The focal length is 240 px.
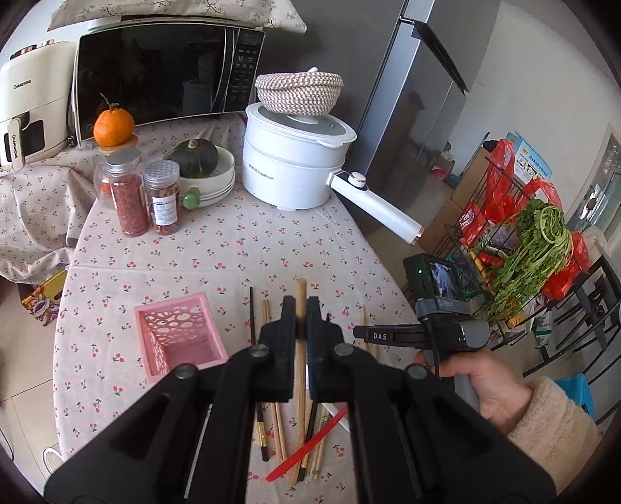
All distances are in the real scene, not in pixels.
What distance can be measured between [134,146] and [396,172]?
0.774m

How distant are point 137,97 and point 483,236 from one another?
77.4 cm

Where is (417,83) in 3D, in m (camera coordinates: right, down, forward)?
(0.305, -0.416, 0.459)

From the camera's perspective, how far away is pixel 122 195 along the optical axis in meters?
0.285

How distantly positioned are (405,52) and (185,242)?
0.624 metres

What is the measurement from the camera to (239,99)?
1.745ft

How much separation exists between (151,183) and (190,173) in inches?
4.05

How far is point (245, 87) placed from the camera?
51.3 centimetres

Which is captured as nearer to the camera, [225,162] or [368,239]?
[225,162]

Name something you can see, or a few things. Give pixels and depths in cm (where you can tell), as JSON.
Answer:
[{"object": "red spoon", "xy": [310, 442]}, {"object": "pale wooden chopstick", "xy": [299, 287]}, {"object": "cherry-print tablecloth", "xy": [241, 248], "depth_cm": 40.4}, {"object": "pink perforated basket", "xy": [179, 337], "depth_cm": 24.4}, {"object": "microwave", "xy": [163, 69], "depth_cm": 34.4}, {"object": "white electric pot", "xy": [294, 163], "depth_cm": 41.4}]

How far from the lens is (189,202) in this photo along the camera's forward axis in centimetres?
36.0

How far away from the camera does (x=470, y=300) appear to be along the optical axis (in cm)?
38.4

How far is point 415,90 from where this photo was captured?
18.68 inches

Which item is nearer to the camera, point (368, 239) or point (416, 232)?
point (416, 232)

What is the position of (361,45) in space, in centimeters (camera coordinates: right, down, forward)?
(15.8, -51.0, 44.1)

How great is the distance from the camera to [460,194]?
88.3cm

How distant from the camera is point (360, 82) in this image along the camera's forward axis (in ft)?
1.635

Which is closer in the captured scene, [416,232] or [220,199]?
[416,232]
